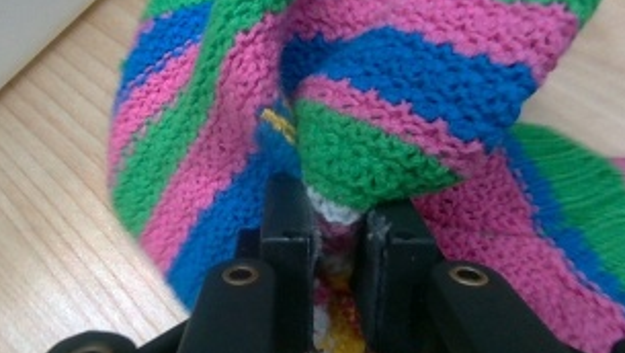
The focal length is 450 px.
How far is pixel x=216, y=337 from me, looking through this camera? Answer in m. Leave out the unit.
0.057
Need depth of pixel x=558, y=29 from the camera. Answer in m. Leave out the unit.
0.082
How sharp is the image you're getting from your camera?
Somewhat soft and low-resolution
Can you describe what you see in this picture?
Black gripper fingers are at a striped knitted cloth in pink, blue and green, lying on a light wood-grain surface.
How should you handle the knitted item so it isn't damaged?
Grip it gently and move it slowly so the yarn doesn't snag or stretch.
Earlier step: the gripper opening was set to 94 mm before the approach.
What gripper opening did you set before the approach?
The gripper opening was set to 94 mm.
